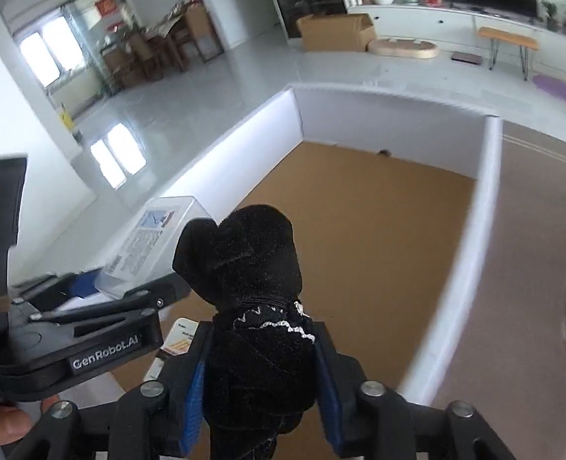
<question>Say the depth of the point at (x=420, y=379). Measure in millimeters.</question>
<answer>approx. 130 millimeters</answer>
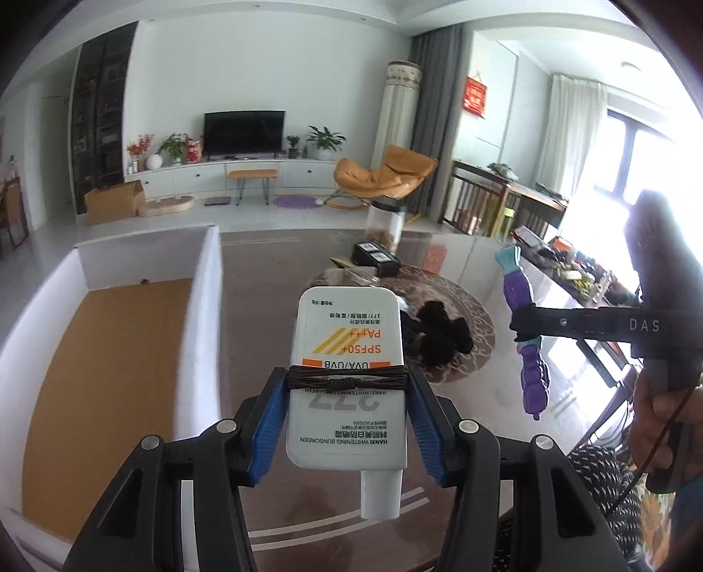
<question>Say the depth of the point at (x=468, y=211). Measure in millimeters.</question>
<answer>approx. 2355 millimeters</answer>
